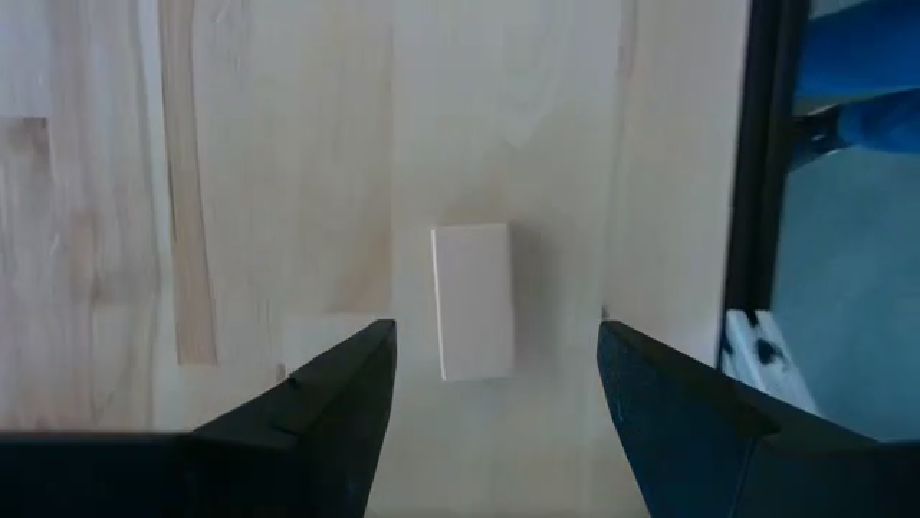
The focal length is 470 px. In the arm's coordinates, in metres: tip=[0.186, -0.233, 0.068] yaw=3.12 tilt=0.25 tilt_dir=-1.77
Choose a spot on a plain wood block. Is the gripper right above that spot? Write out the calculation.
Plain wood block: pixel (470, 249)
Spot straight below the gripper: (480, 291)
Offset right in the picture ≈ -0.004 m
Offset up in the picture ≈ 0.017 m
Picture right, in the arm's axes = (cos(yaw), sin(yaw)) = (cos(3.12), sin(3.12)) = (-1.000, 0.022)
Picture up, in the arm's axes = (-sin(yaw), cos(yaw)) = (-0.022, -1.000)
Move = offset right × picture right + offset up × picture up = -0.004 × (-1.000, 0.022) + 0.017 × (-0.022, -1.000) = (0.004, -0.017) m
Target = tip + move = (0.186, -0.233) + (0.004, -0.017) = (0.190, -0.250) m
Distance to move = √(0.004² + (-0.017)²) = 0.017 m
Lined up (within 0.02 m)? 0.017 < 0.02, so yes
